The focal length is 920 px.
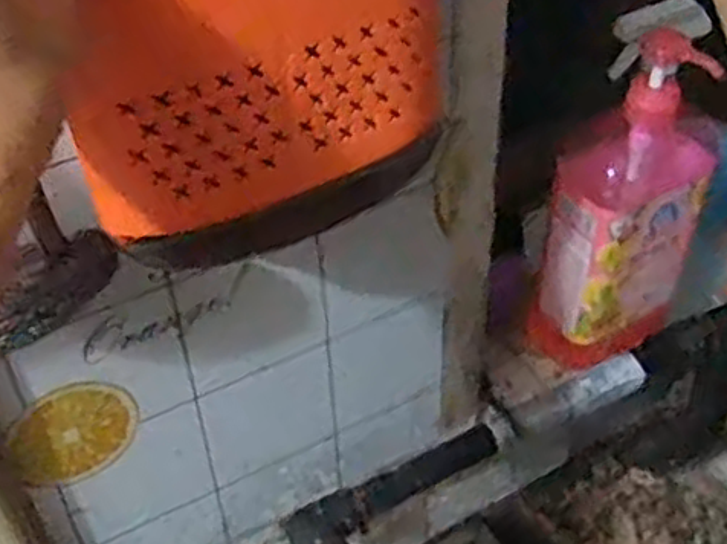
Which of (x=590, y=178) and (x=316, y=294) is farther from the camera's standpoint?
(x=590, y=178)

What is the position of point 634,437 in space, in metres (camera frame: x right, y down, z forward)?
(0.247, 0.151, 0.848)

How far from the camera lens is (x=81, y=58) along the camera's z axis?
0.330m

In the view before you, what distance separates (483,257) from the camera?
61.9 cm

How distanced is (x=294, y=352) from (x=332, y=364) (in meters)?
0.035

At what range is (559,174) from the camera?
68.3 centimetres

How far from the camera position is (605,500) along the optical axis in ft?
2.665

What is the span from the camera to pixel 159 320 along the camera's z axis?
50.4 cm

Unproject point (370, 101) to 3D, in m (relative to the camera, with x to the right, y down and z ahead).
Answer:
(0.003, -0.074, 0.403)

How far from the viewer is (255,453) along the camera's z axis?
2.012 feet

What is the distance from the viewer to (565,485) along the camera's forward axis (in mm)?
817

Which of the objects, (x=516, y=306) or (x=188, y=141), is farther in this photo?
(x=516, y=306)

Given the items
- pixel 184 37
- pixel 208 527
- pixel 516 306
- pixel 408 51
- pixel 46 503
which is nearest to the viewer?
pixel 184 37

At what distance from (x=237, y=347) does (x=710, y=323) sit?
0.489 meters

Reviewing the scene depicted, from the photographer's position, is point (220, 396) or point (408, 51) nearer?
point (408, 51)

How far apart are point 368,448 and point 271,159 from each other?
334 mm

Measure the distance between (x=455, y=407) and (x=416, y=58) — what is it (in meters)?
0.369

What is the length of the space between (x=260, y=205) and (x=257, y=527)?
332 mm

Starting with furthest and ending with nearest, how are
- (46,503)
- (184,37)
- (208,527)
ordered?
(208,527) > (46,503) > (184,37)

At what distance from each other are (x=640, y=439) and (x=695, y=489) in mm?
63

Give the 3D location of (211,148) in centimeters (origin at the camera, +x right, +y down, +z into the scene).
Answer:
(-6.2, -5.0, 37.4)

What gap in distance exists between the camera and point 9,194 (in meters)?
0.246

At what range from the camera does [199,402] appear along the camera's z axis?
56.1 cm
